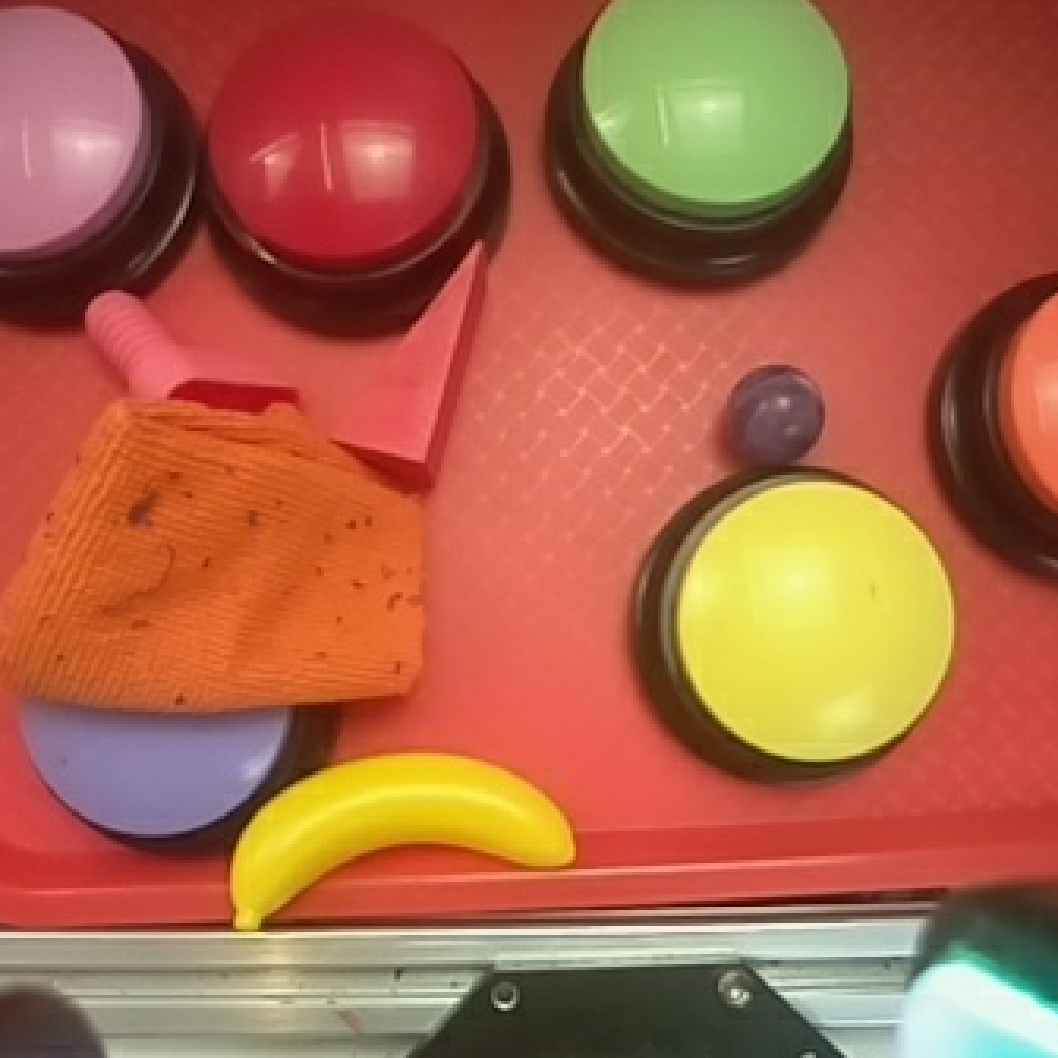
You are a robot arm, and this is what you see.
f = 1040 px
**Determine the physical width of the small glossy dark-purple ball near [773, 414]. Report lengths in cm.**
2.6 cm

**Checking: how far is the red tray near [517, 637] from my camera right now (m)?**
0.290 m

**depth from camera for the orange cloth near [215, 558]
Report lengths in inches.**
8.9 in

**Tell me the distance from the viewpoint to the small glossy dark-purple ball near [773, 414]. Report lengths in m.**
0.268 m

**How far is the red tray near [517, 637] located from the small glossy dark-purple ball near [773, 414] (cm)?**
9.0 cm

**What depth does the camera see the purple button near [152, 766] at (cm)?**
26.0 cm

